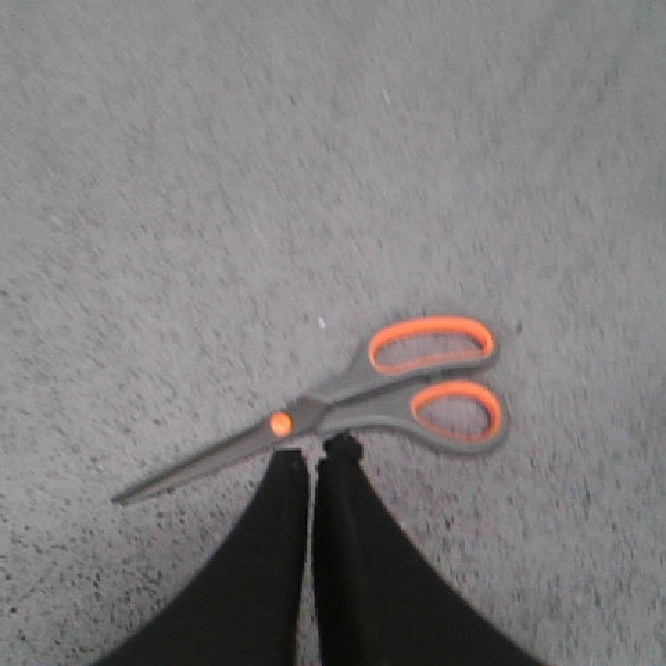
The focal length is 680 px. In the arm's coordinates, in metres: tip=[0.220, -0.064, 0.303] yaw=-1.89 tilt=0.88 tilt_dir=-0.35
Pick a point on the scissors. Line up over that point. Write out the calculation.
Scissors: at (380, 391)
Spot straight below the gripper: (276, 620)
Gap right in the image ≈ 0.047 m
Gap up in the image ≈ 0.105 m
Image right, in the arm's axes = (cos(yaw), sin(yaw)) = (cos(-1.89), sin(-1.89)) = (-0.314, -0.949)
Image up, in the arm's axes = (-sin(yaw), cos(yaw)) = (0.949, -0.314)
Move = gap right × image right + gap up × image up = 0.047 × (-0.314, -0.949) + 0.105 × (0.949, -0.314) = (0.085, -0.078) m
New position = tip + move = (0.220, -0.064) + (0.085, -0.078) = (0.305, -0.142) m
Distance to move = √(0.085² + (-0.078)²) = 0.115 m
Lined up to begin with (within 0.02 m)? 0.115 ≥ 0.02, so no
